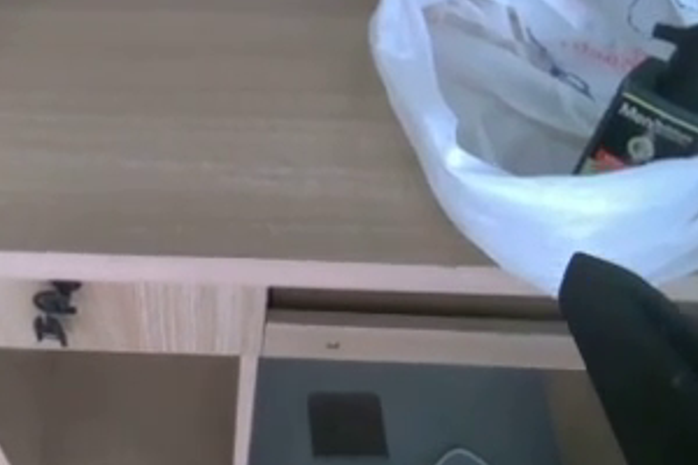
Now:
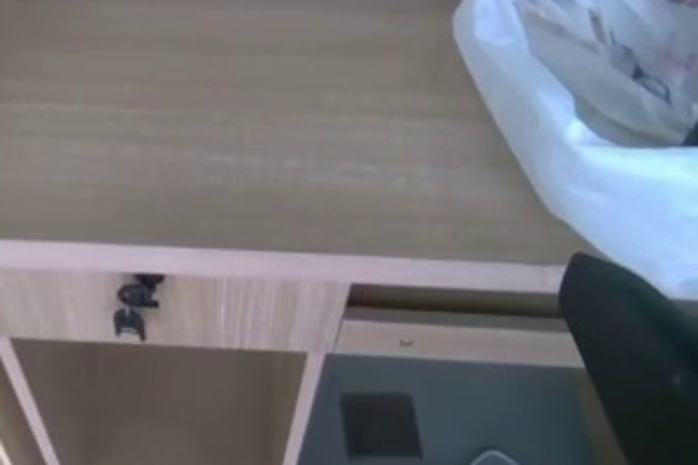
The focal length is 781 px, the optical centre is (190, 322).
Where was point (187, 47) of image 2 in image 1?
[110, 52]
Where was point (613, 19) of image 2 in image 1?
[528, 15]
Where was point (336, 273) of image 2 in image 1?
[252, 277]
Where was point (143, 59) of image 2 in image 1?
[65, 65]
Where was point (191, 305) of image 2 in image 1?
[113, 311]
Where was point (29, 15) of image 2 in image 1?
out of view
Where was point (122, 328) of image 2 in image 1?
[43, 335]
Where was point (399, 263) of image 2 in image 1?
[307, 266]
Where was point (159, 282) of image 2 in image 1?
[75, 289]
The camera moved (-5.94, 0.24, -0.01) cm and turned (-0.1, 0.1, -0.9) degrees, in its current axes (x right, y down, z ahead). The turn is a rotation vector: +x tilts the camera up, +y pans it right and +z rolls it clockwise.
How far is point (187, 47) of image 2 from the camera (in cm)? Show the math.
Same point in image 1: (110, 52)
Lens distortion: small
With the camera's turn undone = (110, 52) rotated by (0.1, -0.1, 0.9) degrees = (113, 49)
Parallax in x = 113 - 187 = -74 px
Pixels from centre = 113 - 190 = -77 px
Depth = (focal length * move right - pixels from centre * move ahead) / parallax = (781 * (-5.94) - (-77) * (-0.01)) / (-74) = (-4639.14 - 0.77) / (-74) = -4639.91 / (-74) = 62.7 cm
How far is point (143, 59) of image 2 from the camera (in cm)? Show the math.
Same point in image 1: (65, 65)
Lens distortion: small
With the camera's turn undone = (65, 65) rotated by (0.1, -0.1, 0.9) degrees = (68, 61)
Parallax in x = 68 - 143 = -75 px
Pixels from centre = 68 - 190 = -122 px
Depth = (focal length * move right - pixels from centre * move ahead) / parallax = (781 * (-5.94) - (-122) * (-0.01)) / (-75) = (-4639.14 - 1.22) / (-75) = -4640.36 / (-75) = 61.9 cm
